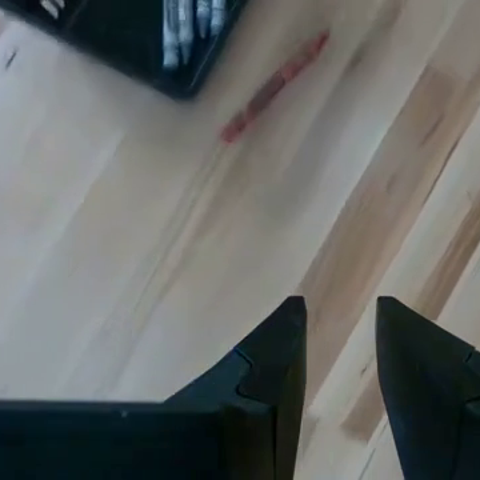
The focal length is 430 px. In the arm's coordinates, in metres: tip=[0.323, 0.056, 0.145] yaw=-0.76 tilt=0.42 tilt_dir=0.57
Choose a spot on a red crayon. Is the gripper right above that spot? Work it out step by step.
Red crayon: at (304, 59)
Spot straight below the gripper: (296, 290)
Error right in the picture ~ 0.005 m
Error up in the picture ~ 0.143 m
Picture right, in the arm's axes = (cos(yaw), sin(yaw)) = (cos(-0.76), sin(-0.76)) = (0.725, -0.689)
Picture up, in the arm's axes = (-sin(yaw), cos(yaw)) = (0.689, 0.725)
Move = error right * picture right + error up * picture up = 0.005 * (0.725, -0.689) + 0.143 * (0.689, 0.725) = (0.102, 0.100) m
New position = tip + move = (0.323, 0.056) + (0.102, 0.100) = (0.425, 0.156) m
Distance to move = sqrt(0.102**2 + 0.100**2) = 0.143 m
Lined up (within 0.02 m)? 0.143 >= 0.02, so no
